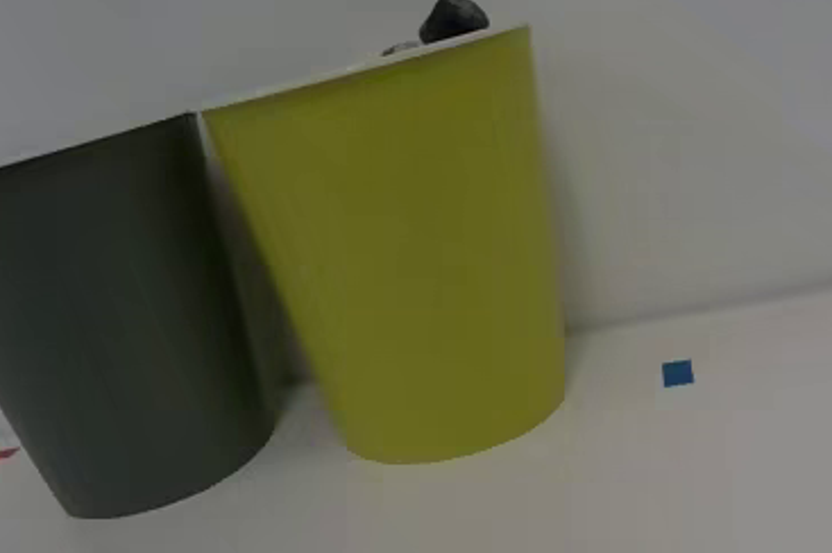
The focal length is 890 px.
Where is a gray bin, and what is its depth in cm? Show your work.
Location: (107, 311)
Endpoints: (40, 158), (189, 498)
Size in the image = √((189 - 40)² + (498 - 158)²) = 371 px
Real size ≈ 23.0 cm
Depth = focal length · real size / size in the image = 890 · 23.0 / 371 = 55.2 cm
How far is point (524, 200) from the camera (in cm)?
50.5
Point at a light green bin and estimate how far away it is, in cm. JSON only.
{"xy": [402, 252], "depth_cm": 48.4}
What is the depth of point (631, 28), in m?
0.59
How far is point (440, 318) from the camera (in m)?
0.51
